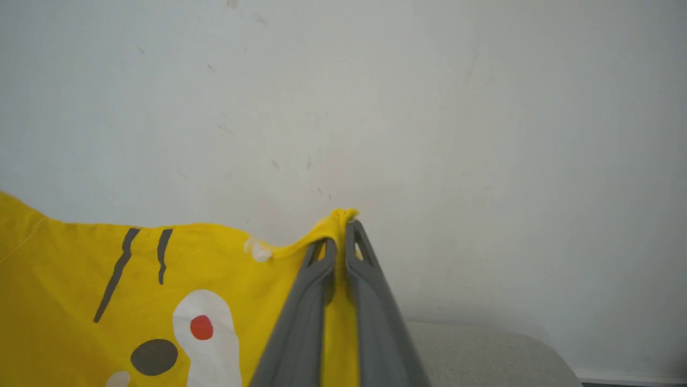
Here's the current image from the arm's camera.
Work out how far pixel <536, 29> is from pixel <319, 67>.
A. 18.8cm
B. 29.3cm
B. 29.3cm

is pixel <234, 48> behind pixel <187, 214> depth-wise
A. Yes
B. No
B. No

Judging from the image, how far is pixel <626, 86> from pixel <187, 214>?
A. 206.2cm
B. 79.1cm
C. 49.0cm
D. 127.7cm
B. 79.1cm

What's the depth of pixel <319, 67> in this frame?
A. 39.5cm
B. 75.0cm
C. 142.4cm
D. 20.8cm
A. 39.5cm

